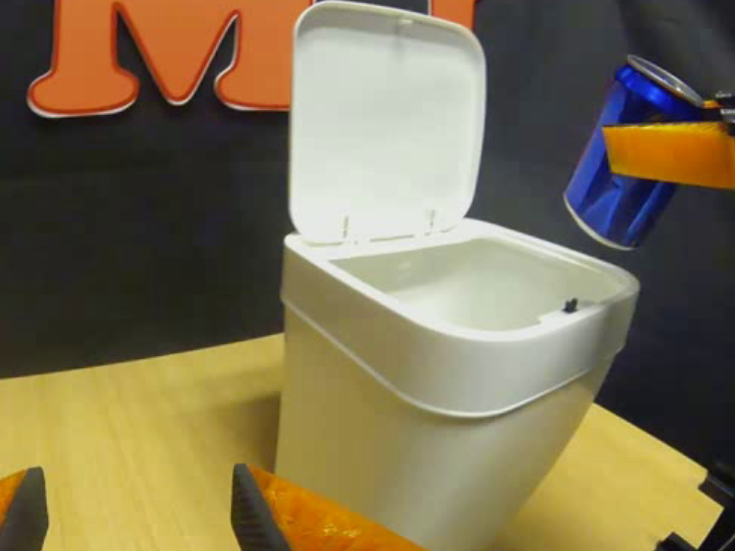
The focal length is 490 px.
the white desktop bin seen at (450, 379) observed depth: 8.9 in
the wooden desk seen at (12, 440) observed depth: 15.1 in
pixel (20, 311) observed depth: 17.6 in
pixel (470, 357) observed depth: 8.8 in
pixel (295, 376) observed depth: 14.0 in
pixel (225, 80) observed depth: 19.5 in
